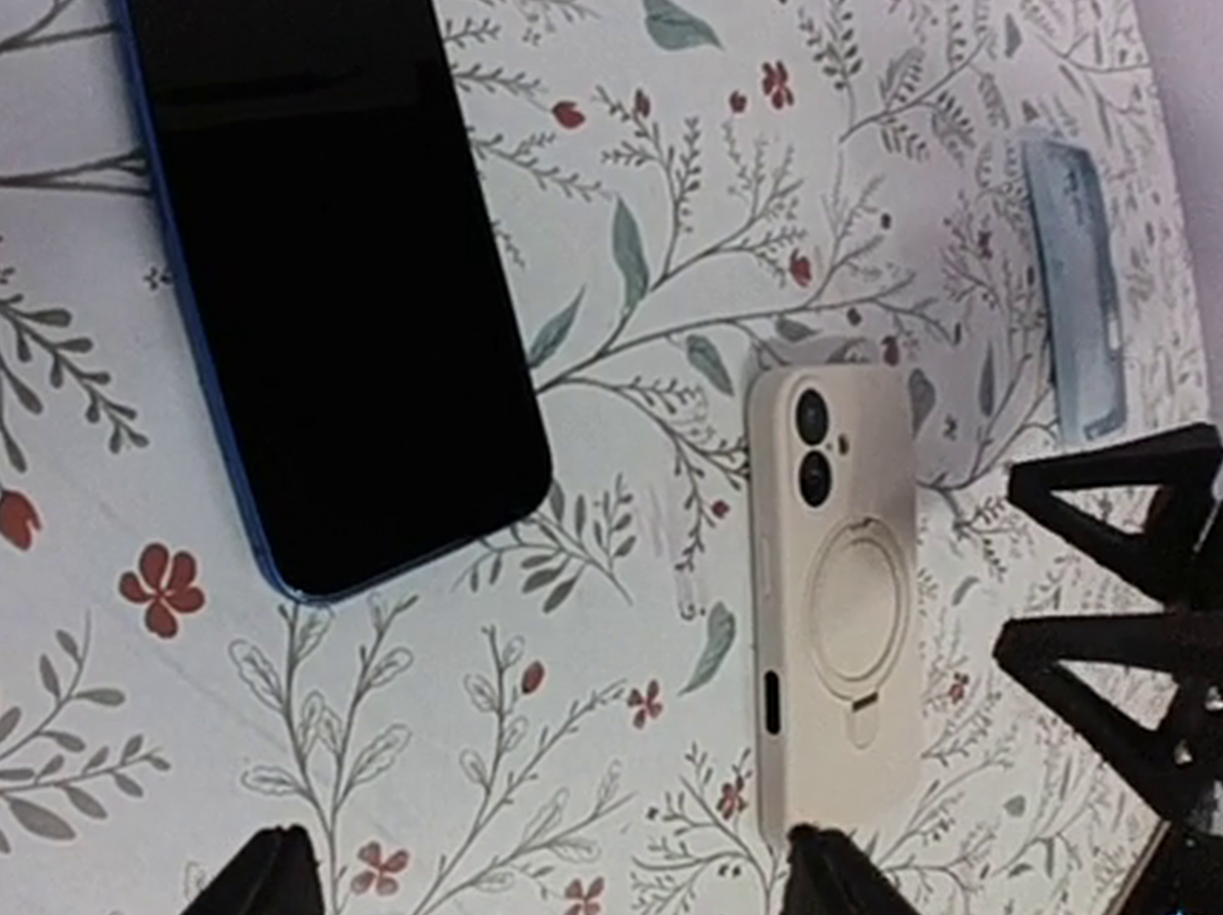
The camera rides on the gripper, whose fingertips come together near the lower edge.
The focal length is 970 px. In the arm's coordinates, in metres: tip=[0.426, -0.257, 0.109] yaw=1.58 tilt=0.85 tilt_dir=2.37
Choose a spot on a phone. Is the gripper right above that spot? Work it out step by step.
Phone: at (343, 292)
Spot straight below the gripper: (215, 700)
Error right in the picture ≈ 0.023 m
Error up in the picture ≈ 0.082 m
Picture right, in the arm's axes = (cos(yaw), sin(yaw)) = (cos(1.58), sin(1.58)) = (-0.009, 1.000)
Picture up, in the arm's axes = (-sin(yaw), cos(yaw)) = (-1.000, -0.009)
Move = error right × picture right + error up × picture up = 0.023 × (-0.009, 1.000) + 0.082 × (-1.000, -0.009) = (-0.082, 0.022) m
Goal = tip + move = (0.426, -0.257) + (-0.082, 0.022) = (0.344, -0.235) m
Length of the move = √((-0.082)² + 0.022²) = 0.085 m
Lined up (within 0.02 m)? 0.085 ≥ 0.02, so no
